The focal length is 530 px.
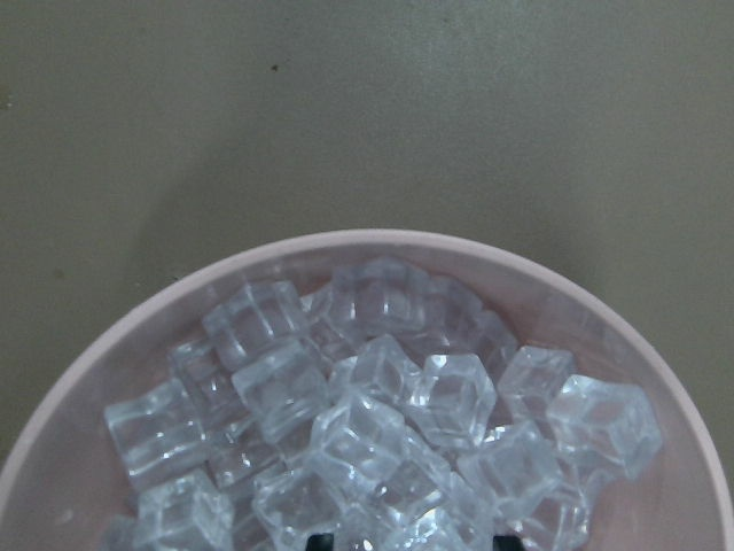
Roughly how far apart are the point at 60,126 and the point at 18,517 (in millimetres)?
150

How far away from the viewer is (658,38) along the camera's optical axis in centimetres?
23.0

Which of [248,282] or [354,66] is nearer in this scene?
[248,282]

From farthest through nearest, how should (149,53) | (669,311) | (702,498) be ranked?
(669,311) → (149,53) → (702,498)

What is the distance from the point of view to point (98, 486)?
164mm

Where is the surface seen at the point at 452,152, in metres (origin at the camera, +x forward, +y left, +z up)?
(0.227, -0.036, 0.052)

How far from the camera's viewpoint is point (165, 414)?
16.5 cm

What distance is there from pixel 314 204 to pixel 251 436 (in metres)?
0.099

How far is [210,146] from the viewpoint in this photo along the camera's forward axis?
0.220m

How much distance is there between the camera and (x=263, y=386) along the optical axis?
0.167 m

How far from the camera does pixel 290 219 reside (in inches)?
8.84

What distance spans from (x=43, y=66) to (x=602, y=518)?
0.277 meters

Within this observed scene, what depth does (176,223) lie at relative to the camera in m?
0.221

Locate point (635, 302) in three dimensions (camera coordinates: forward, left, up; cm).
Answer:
(23.8, -12.0, -1.3)

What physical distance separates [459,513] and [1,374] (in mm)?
193

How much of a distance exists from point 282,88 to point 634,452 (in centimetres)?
18.4

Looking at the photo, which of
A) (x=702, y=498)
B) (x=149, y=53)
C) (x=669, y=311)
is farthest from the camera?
(x=669, y=311)

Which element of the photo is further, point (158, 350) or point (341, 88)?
point (341, 88)

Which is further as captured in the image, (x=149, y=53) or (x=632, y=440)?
(x=149, y=53)

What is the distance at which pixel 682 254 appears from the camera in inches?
9.38

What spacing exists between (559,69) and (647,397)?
0.475ft

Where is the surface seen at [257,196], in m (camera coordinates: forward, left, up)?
(0.223, 0.047, 0.032)

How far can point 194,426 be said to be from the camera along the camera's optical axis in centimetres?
16.8
